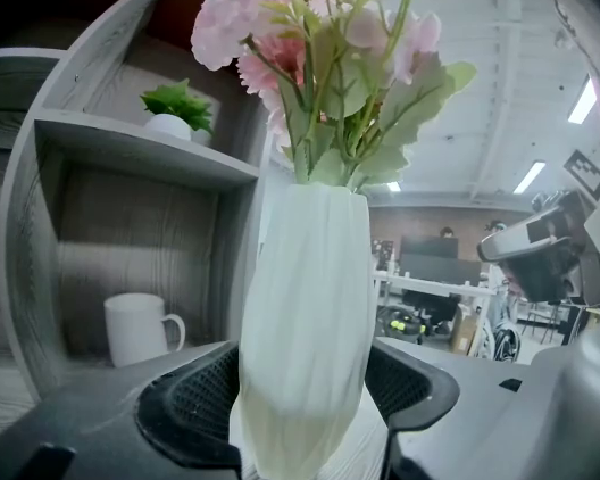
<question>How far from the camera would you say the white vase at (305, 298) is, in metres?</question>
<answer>0.074 m</answer>
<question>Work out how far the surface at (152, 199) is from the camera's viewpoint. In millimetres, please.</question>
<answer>211 mm</answer>
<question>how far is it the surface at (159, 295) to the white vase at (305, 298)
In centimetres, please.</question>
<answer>27.5 cm</answer>
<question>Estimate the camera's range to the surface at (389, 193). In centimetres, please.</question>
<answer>385.9 cm</answer>
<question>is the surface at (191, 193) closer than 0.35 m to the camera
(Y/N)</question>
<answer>Y</answer>
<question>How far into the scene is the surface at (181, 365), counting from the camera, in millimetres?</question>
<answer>54 mm</answer>
